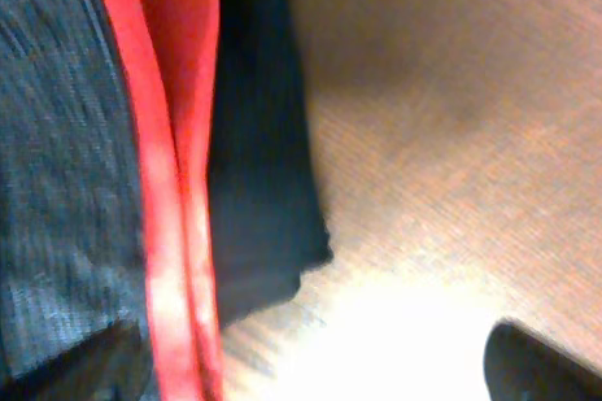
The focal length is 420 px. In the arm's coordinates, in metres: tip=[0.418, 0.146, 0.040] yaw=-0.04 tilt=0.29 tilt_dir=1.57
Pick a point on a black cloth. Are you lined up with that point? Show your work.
Black cloth: pixel (265, 213)
Going straight down, the gripper lands at: (317, 267)
Error right in the image ≈ -0.017 m
Error up in the image ≈ 0.020 m
Image right, in the arm's axes = (cos(yaw), sin(yaw)) = (cos(-0.04), sin(-0.04)) = (0.999, -0.040)
Image up, in the arm's axes = (-sin(yaw), cos(yaw)) = (0.040, 0.999)
Move = error right × image right + error up × image up = -0.017 × (0.999, -0.040) + 0.020 × (0.040, 0.999) = (-0.016, 0.021) m
New position = tip + move = (0.418, 0.146) + (-0.016, 0.021) = (0.402, 0.167) m
Distance to move = √((-0.016)² + 0.021²) = 0.026 m
Lined up (within 0.02 m)? 0.026 ≥ 0.02, so no
